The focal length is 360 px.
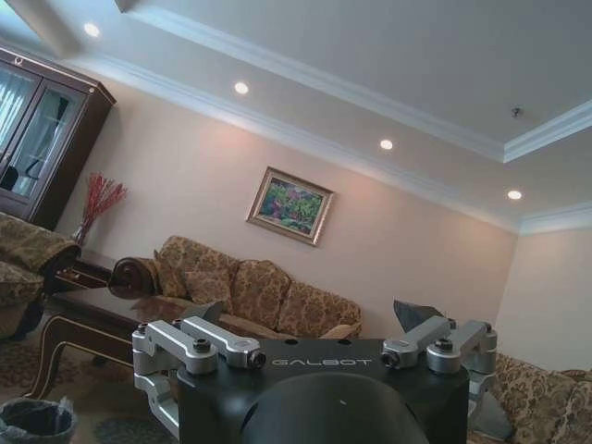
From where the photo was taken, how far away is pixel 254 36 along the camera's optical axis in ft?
9.49

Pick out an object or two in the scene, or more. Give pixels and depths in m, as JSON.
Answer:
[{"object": "trash bin", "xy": [37, 421], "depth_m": 1.193}]

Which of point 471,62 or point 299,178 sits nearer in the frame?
point 471,62

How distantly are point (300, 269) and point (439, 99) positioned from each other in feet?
6.89

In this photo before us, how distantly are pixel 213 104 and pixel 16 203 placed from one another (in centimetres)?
213.5

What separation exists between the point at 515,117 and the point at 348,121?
1386 mm

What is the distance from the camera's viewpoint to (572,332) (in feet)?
10.07

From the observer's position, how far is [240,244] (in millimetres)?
3857

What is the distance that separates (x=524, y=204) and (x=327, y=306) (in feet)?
7.92

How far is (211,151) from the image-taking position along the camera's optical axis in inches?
155.55

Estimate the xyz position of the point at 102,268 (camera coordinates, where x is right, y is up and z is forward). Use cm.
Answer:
(-151.5, -35.6, 288.5)

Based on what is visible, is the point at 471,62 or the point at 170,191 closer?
the point at 471,62

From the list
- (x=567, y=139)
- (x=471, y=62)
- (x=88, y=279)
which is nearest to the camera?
(x=471, y=62)

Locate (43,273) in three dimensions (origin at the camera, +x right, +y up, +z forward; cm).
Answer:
(-151.8, -30.1, 220.2)

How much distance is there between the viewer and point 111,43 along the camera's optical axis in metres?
3.60

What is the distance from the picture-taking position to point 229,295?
11.013ft

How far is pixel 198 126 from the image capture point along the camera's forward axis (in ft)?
13.03

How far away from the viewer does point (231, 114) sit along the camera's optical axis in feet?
13.17
